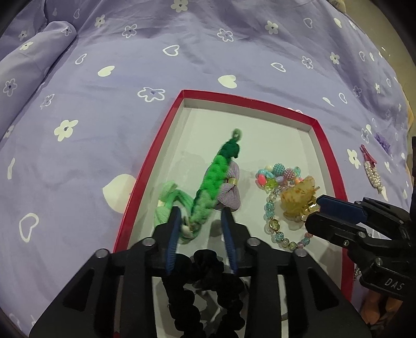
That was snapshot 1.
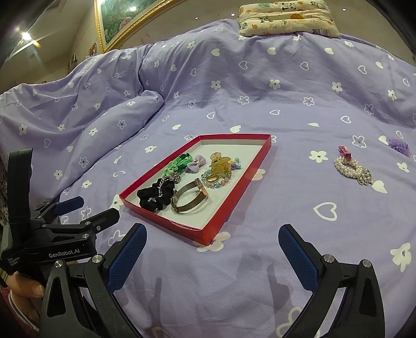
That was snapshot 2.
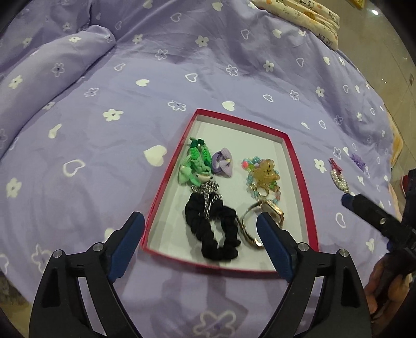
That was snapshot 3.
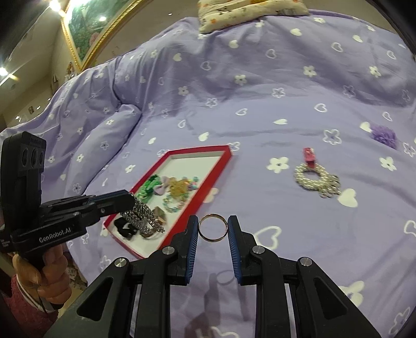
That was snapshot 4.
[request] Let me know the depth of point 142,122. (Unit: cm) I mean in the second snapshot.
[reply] roughly 71.1 cm
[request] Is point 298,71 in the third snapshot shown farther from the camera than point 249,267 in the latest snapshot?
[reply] yes
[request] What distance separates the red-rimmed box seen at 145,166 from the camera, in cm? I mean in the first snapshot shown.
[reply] roughly 13.6 cm
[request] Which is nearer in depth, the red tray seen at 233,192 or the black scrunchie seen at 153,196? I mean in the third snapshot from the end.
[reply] the red tray
